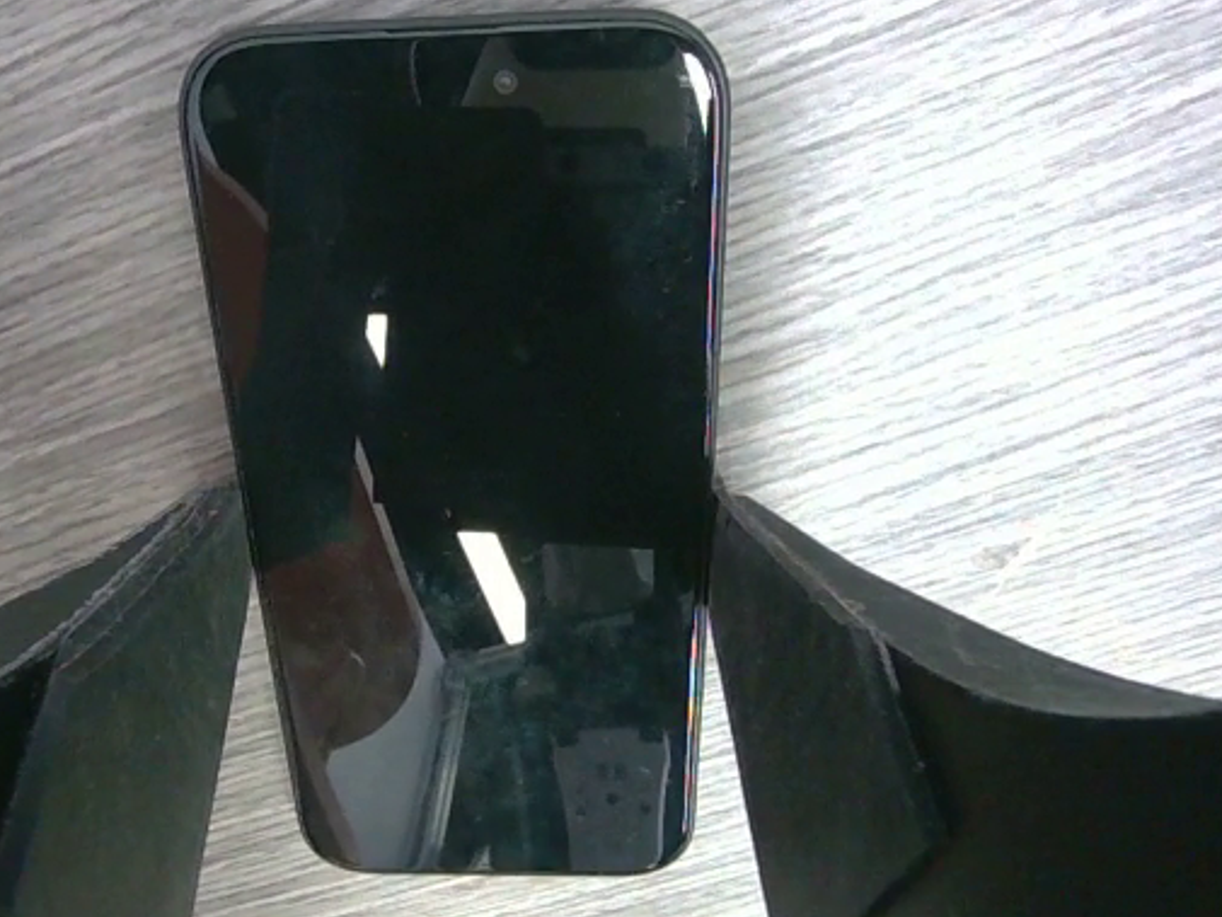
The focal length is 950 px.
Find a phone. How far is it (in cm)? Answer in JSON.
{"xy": [458, 216], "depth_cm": 12.3}
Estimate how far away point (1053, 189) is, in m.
0.132
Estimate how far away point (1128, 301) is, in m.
0.138
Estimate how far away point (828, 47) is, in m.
0.125
